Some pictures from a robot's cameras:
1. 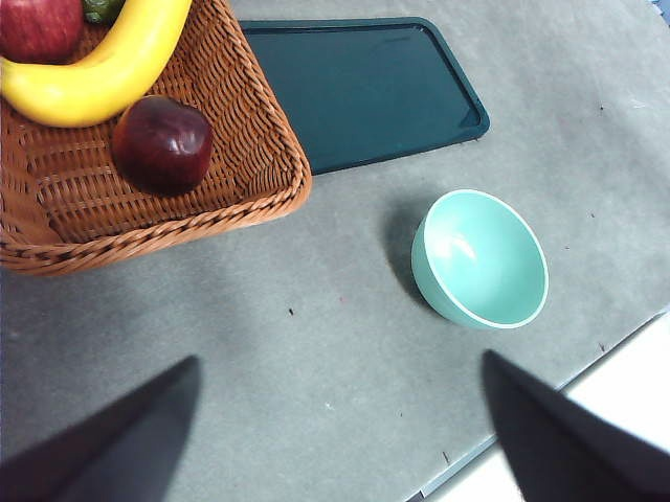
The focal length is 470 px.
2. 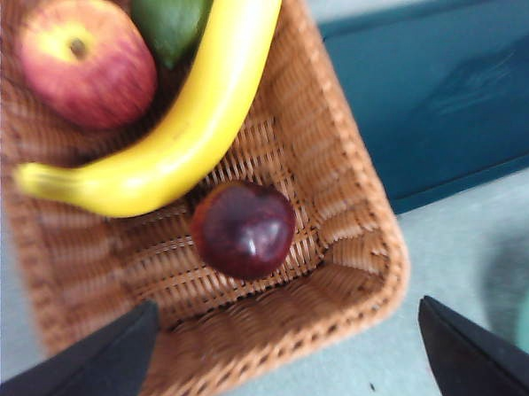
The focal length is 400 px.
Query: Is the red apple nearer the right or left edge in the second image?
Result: Left
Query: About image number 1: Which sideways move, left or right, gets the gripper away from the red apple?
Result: Right
